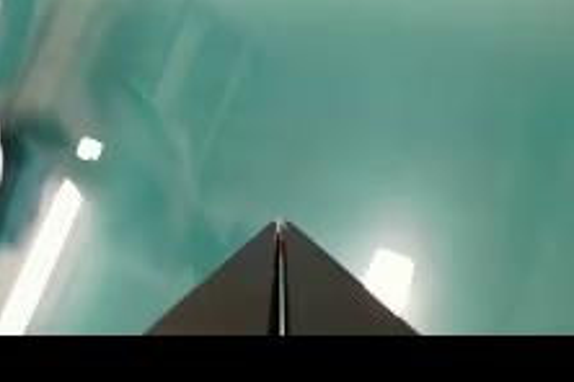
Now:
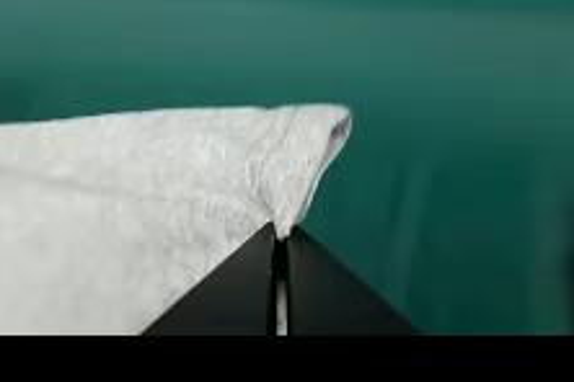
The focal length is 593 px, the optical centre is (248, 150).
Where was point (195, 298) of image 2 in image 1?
on the gripper
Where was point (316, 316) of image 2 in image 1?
on the gripper
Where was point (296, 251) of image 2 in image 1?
on the gripper
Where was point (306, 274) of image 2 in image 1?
on the gripper
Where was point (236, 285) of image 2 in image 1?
on the gripper
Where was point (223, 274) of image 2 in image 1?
on the gripper
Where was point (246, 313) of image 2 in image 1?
on the gripper
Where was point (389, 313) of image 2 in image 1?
on the gripper
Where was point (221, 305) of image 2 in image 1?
on the gripper
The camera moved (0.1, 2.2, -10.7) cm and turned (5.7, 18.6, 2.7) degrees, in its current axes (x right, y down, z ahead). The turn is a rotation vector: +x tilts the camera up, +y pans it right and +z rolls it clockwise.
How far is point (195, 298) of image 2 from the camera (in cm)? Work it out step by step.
Same point in image 1: it moves with the camera, so can't triangulate
Estimated depth: about 11.9 cm
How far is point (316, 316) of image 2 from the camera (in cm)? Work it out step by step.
Same point in image 1: it moves with the camera, so can't triangulate
Estimated depth: about 11.6 cm
